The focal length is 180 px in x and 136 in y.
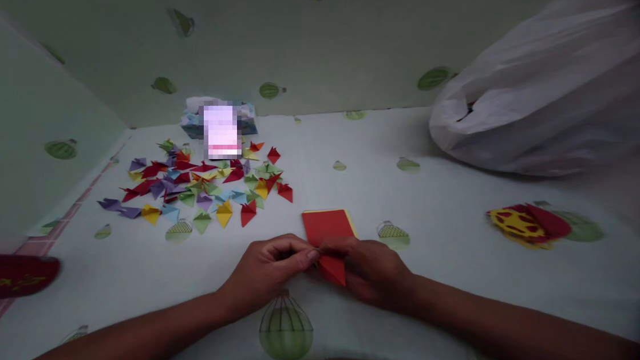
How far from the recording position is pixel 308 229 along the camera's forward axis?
0.28 metres

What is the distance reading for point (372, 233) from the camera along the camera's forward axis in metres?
0.30

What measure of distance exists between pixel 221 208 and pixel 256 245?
127mm

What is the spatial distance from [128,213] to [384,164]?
1.687ft

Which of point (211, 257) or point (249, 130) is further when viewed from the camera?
point (249, 130)

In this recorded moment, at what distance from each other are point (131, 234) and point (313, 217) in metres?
0.31

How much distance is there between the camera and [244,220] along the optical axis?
0.916 feet

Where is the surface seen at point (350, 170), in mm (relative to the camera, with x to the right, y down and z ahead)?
(58, -25, 394)

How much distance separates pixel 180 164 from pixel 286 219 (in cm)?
28.5

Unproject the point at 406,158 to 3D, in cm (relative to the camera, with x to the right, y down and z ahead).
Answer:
(17.4, -5.8, 43.5)

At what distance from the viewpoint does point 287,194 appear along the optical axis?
0.32m

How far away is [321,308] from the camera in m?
0.22

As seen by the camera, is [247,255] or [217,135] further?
[217,135]

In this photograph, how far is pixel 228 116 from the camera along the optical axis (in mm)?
389

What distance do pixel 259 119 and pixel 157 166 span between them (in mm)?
305

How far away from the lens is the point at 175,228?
0.818 ft

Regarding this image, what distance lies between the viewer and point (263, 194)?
1.041 ft

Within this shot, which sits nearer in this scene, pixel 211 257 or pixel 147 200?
pixel 211 257

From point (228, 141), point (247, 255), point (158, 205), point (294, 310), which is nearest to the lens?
point (247, 255)

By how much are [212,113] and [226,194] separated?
10.78 inches

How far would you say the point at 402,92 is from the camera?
1.885ft

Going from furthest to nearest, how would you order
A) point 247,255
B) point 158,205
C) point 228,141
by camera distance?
point 228,141 → point 158,205 → point 247,255

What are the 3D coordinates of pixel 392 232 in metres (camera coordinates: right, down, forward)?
(0.108, 0.110, 0.311)
